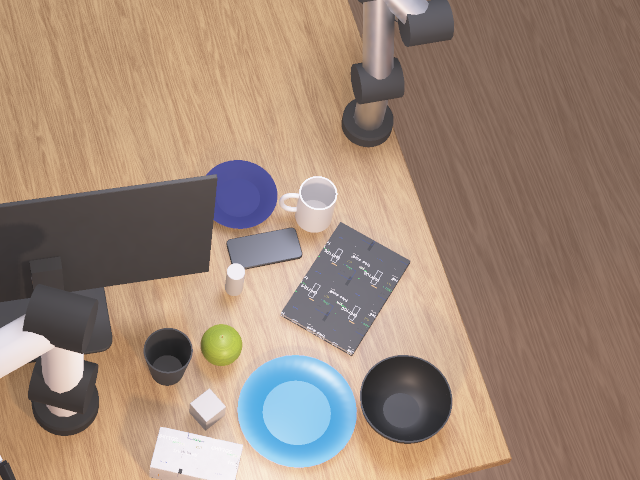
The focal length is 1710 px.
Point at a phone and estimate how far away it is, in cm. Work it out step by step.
Location: (265, 248)
Opposite edges: (229, 255), (299, 242)
Apparent span = √((299 − 229)² + (255 − 242)²) = 71 px
Physical span ≈ 14.3 cm
Depth = focal length × physical span / apparent span = 1710 × 14.3 / 71 = 344.4 cm
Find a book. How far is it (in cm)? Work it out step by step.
Location: (345, 288)
Opposite edges: (311, 267), (380, 310)
Apparent span = √((380 − 311)² + (310 − 267)²) = 81 px
Physical span ≈ 16.1 cm
Depth = focal length × physical span / apparent span = 1710 × 16.1 / 81 = 339.9 cm
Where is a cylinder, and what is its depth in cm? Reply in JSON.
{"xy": [234, 279], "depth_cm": 328.6}
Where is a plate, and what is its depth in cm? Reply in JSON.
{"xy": [243, 194], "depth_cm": 345.2}
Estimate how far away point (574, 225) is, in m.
4.456
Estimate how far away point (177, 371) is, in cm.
316.7
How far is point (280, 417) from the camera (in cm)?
324.7
